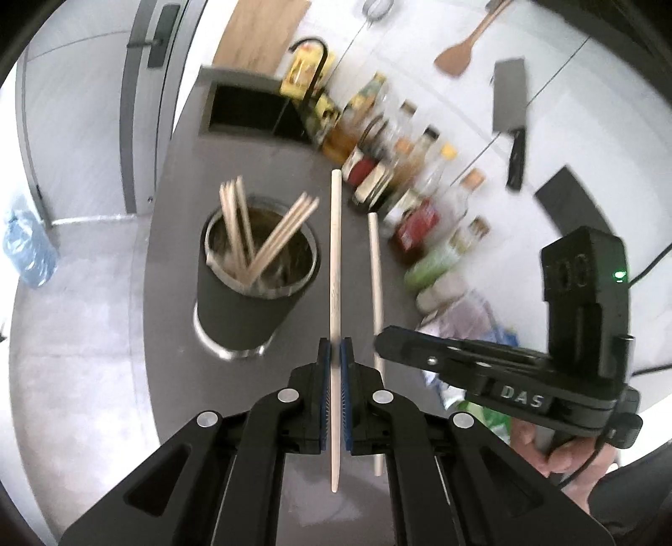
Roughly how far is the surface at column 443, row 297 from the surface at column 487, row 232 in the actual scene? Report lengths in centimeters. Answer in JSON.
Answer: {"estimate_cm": 14.6}
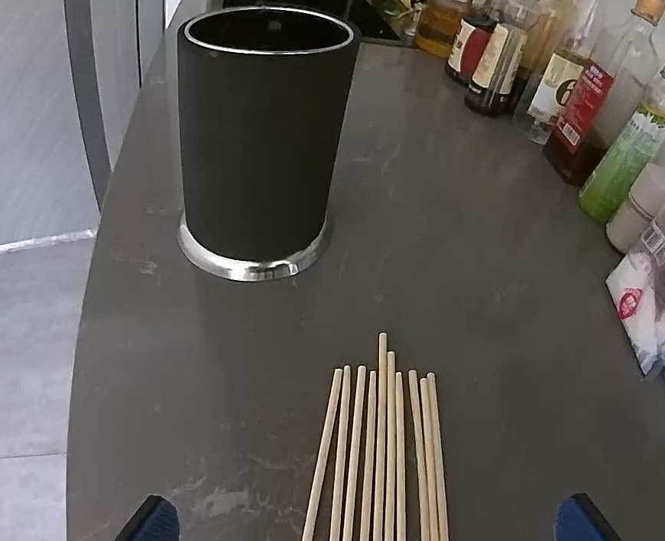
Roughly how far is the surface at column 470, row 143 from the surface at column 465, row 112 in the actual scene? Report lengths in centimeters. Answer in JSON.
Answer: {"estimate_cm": 8.6}
